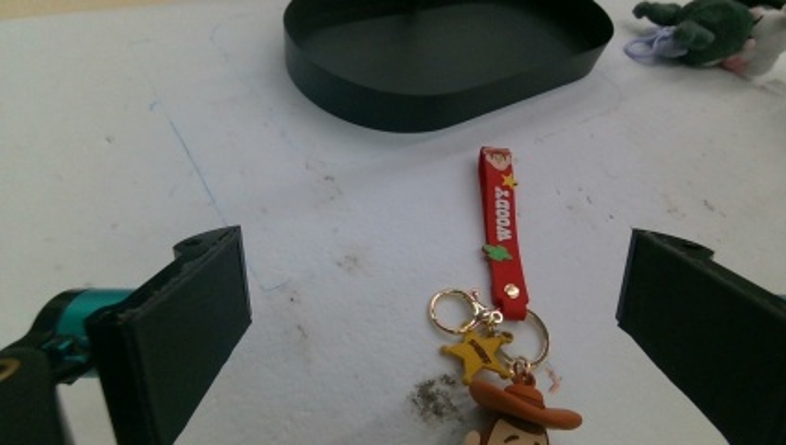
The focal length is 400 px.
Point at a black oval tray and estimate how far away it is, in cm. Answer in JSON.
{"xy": [408, 65], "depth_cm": 30.8}
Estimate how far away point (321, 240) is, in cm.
20.4
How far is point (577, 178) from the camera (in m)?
0.265
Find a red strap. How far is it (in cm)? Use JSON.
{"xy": [497, 180], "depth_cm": 23.2}
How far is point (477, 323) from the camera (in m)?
0.189
